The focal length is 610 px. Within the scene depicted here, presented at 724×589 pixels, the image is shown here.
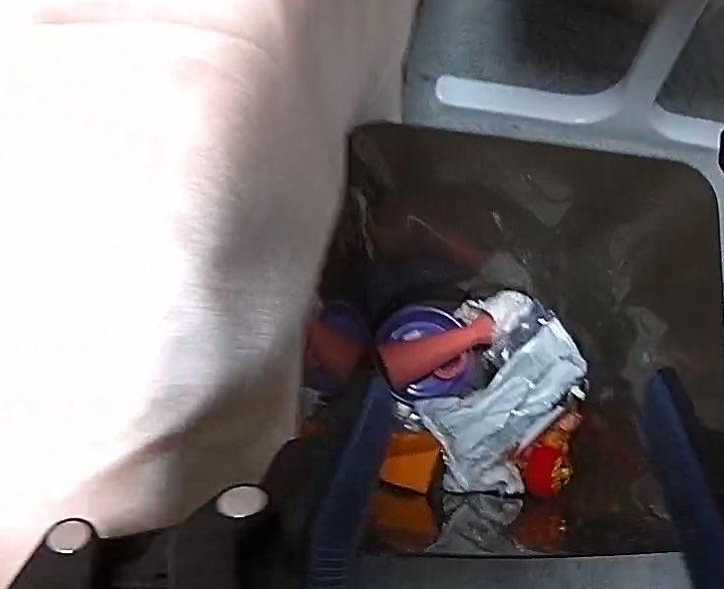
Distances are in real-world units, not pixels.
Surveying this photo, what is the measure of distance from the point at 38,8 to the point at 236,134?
6.5 centimetres

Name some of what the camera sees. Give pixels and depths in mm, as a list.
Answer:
- crumpled wrapper (510, 416): 412 mm
- dark trash bin (703, 286): 260 mm
- pink cloth-covered counter (22, 137): 113 mm

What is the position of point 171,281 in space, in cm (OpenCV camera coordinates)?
(-3.4, -0.2, 10.7)

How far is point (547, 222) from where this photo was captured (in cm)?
33.8

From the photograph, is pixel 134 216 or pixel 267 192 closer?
pixel 134 216

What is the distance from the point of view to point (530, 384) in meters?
0.411

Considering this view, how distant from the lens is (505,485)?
420mm

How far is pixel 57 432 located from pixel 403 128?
0.721ft

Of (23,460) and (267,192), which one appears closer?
(23,460)

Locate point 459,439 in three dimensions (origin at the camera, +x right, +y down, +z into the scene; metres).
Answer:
(0.065, 0.102, 0.420)

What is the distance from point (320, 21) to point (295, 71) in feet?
0.059

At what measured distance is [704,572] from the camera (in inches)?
2.74

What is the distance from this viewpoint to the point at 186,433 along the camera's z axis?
0.106 meters

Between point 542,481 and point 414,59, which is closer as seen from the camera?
point 542,481

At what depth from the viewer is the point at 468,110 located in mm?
541

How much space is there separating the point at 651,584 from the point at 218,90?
500 mm

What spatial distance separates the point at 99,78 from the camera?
0.378 feet

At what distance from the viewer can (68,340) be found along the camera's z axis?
0.335 ft
